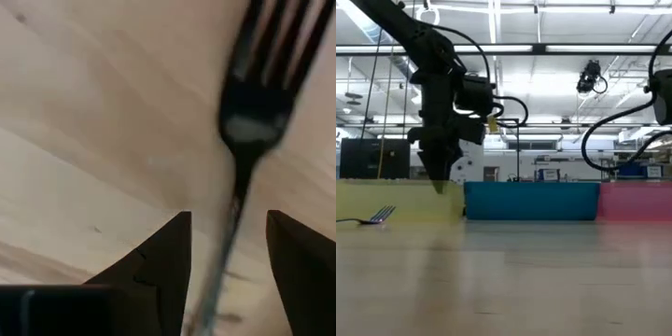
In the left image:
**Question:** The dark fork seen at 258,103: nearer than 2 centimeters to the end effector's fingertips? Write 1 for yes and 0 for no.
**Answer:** 0

